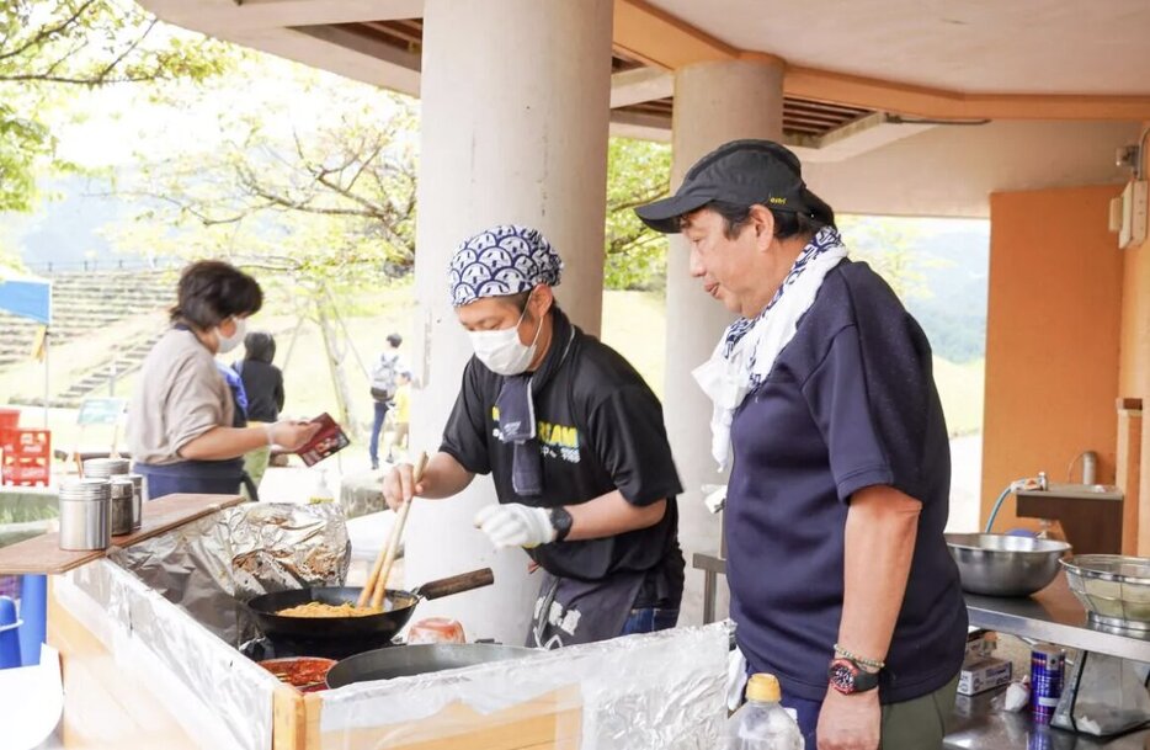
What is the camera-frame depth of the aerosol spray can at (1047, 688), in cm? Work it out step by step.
Edges: (1048, 644), (1044, 723)
Physical size parallel to the image plane: about 21.4 cm
Apparent size = sqrt((1048 - 1044)^2 + (723 - 644)^2) = 79 px
Focal length: about 1110 px
Depth = focal length * physical size / apparent size = 1110 * 21.4 / 79 = 300.7 cm
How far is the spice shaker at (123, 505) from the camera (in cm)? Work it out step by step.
Edges: (125, 474), (128, 534)
Physical size parallel to the image plane: about 11.7 cm
Apparent size = sqrt((128 - 125)^2 + (534 - 474)^2) = 60 px
Depth = focal length * physical size / apparent size = 1110 * 11.7 / 60 = 216.4 cm
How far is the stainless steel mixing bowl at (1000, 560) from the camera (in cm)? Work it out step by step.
Edges: (946, 542), (1070, 550)
Physical size parallel to the image plane: about 32.6 cm
Apparent size = sqrt((1070 - 946)^2 + (550 - 542)^2) = 124 px
Depth = focal length * physical size / apparent size = 1110 * 32.6 / 124 = 291.8 cm
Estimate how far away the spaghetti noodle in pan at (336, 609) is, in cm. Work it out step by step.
Edges: (278, 611), (383, 610)
Physical size parallel to the image plane: about 18.5 cm
Apparent size = sqrt((383 - 278)^2 + (611 - 610)^2) = 105 px
Depth = focal length * physical size / apparent size = 1110 * 18.5 / 105 = 195.6 cm
